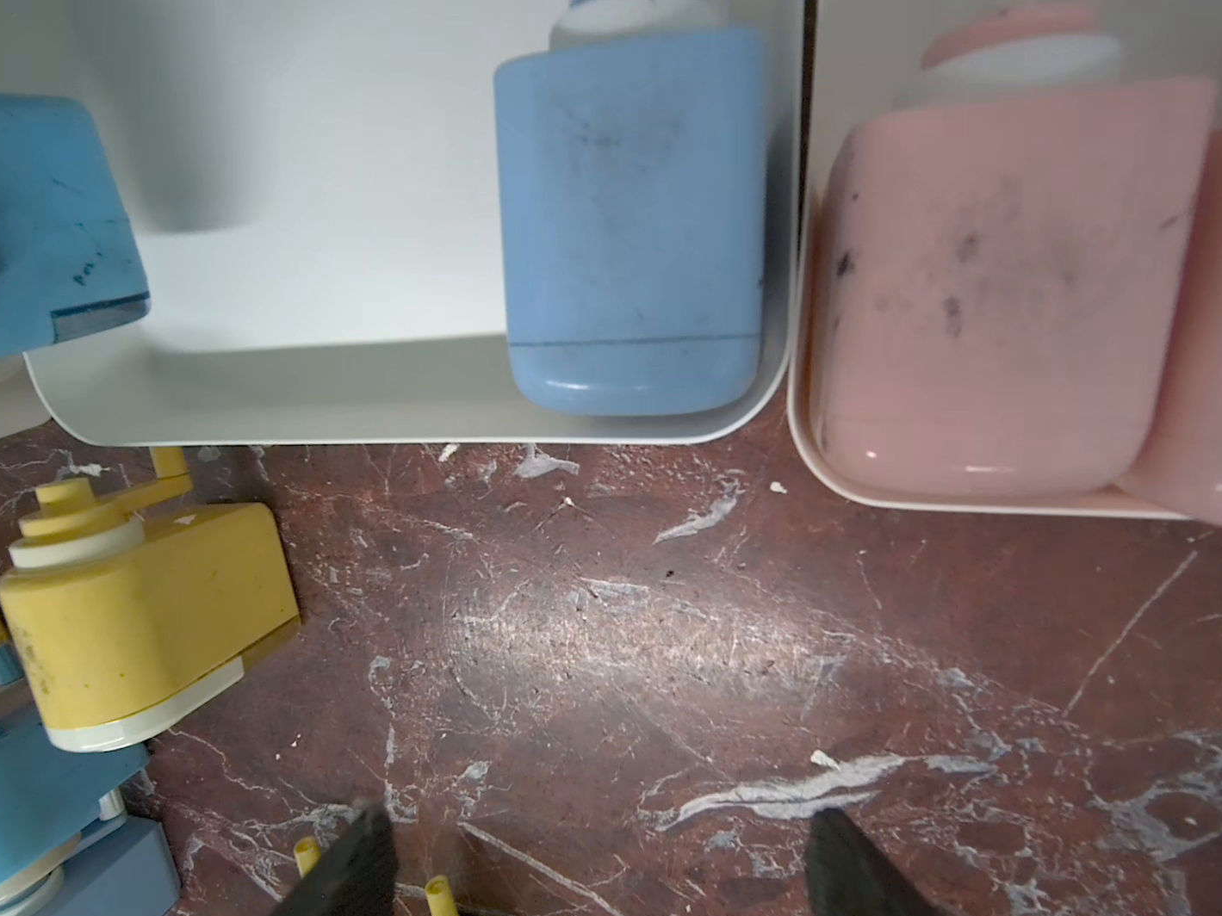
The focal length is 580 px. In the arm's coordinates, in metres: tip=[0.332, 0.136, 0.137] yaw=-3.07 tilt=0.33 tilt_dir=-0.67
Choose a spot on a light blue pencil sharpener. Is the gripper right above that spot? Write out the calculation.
Light blue pencil sharpener: pixel (10, 832)
Going straight down, the gripper lands at: (685, 570)
Error right in the image ≈ -0.295 m
Error up in the image ≈ -0.127 m
Image right, in the arm's axes = (cos(yaw), sin(yaw)) = (cos(-3.07), sin(-3.07)) = (-0.997, -0.072)
Image up, in the arm's axes = (-sin(yaw), cos(yaw)) = (0.072, -0.997)
Move = error right × image right + error up × image up = -0.295 × (-0.997, -0.072) + (-0.127) × (0.072, -0.997) = (0.285, 0.148) m
Target = tip + move = (0.332, 0.136) + (0.285, 0.148) = (0.617, 0.284) m
Length of the move = √(0.285² + 0.148²) = 0.321 m
Lined up (within 0.02 m)? 0.321 ≥ 0.02, so no
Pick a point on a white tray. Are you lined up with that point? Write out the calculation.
White tray: pixel (326, 324)
Going straight down, the gripper lands at: (685, 570)
Error right in the image ≈ -0.139 m
Error up in the image ≈ 0.081 m
Image right, in the arm's axes = (cos(yaw), sin(yaw)) = (cos(-3.07), sin(-3.07)) = (-0.997, -0.072)
Image up, in the arm's axes = (-sin(yaw), cos(yaw)) = (0.072, -0.997)
Move = error right × image right + error up × image up = -0.139 × (-0.997, -0.072) + 0.081 × (0.072, -0.997) = (0.144, -0.071) m
Target = tip + move = (0.332, 0.136) + (0.144, -0.071) = (0.476, 0.065) m
Length of the move = √(0.144² + (-0.071)²) = 0.161 m
Lined up (within 0.02 m)? 0.161 ≥ 0.02, so no
